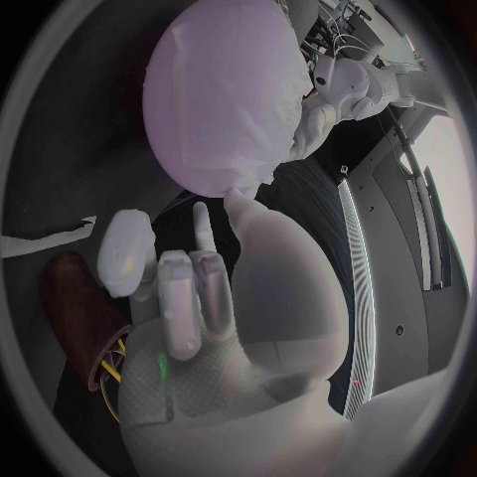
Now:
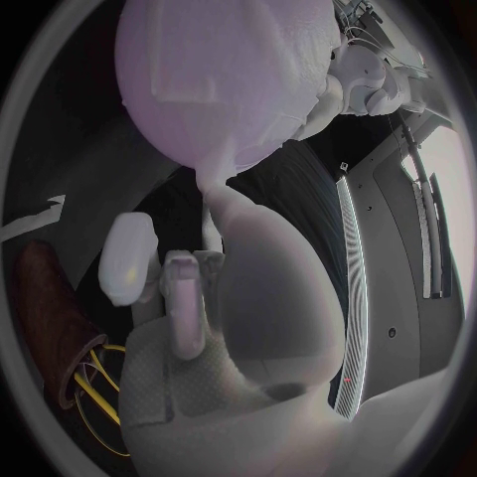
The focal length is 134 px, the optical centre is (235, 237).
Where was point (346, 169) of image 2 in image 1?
[346, 172]
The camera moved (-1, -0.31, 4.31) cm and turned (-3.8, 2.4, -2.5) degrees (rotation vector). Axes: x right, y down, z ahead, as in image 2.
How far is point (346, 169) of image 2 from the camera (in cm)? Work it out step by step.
Match in image 1: (346, 172)
Lens distortion: too large to triangulate
Depth by eye ~ 198.3 cm
